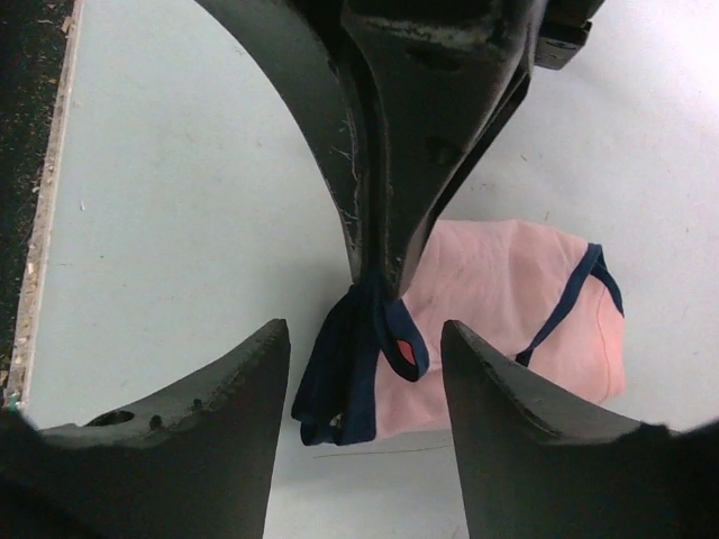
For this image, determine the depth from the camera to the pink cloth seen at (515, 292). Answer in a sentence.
From where the picture was taken, the pink cloth seen at (515, 292) is about 23.1 cm away.

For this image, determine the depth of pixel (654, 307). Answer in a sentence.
From where the picture was taken, pixel (654, 307) is about 36.2 cm away.

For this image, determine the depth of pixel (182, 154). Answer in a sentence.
From where the picture was taken, pixel (182, 154) is about 16.1 cm away.

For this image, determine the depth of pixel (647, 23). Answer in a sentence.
From where the picture was taken, pixel (647, 23) is about 38.6 cm away.

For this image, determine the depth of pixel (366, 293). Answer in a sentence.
From where the picture was taken, pixel (366, 293) is about 15.8 cm away.

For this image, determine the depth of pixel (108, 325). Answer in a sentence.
From where the picture was taken, pixel (108, 325) is about 14.4 cm away.

